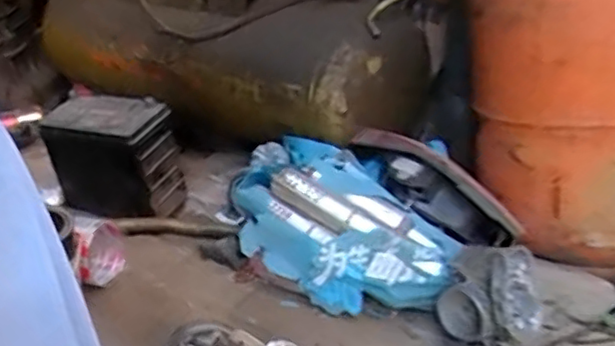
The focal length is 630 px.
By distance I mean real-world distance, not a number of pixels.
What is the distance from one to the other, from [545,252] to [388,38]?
1.416ft

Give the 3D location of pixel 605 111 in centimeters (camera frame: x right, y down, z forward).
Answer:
(34.3, -7.4, 86.4)

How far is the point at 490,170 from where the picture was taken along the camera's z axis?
1047mm

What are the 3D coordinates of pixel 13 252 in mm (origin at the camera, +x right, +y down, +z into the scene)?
(-200, 55, 398)

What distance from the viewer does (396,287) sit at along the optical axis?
0.88 meters

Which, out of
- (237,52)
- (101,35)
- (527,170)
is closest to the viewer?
(527,170)

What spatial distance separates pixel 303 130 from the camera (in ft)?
3.71

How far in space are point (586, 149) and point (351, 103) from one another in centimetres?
33.7

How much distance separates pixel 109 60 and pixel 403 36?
65.6cm

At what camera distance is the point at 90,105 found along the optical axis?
46.32 inches

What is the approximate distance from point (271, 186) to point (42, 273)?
589 millimetres

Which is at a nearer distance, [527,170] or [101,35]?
[527,170]

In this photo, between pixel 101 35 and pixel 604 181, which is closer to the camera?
pixel 604 181

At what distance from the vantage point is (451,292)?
86.8 centimetres

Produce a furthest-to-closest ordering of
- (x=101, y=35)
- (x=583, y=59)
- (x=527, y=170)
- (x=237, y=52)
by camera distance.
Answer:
(x=101, y=35) → (x=237, y=52) → (x=527, y=170) → (x=583, y=59)

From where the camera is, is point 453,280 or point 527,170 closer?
point 453,280

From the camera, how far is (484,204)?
0.92 metres

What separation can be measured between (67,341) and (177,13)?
3.180 feet

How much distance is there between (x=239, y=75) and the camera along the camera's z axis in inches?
46.46

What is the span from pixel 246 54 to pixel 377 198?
1.299 feet

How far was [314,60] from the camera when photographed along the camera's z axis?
1.09 metres

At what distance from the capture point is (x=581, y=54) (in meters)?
0.85

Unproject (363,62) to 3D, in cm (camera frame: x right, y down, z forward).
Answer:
(8.2, -18.2, 109.1)
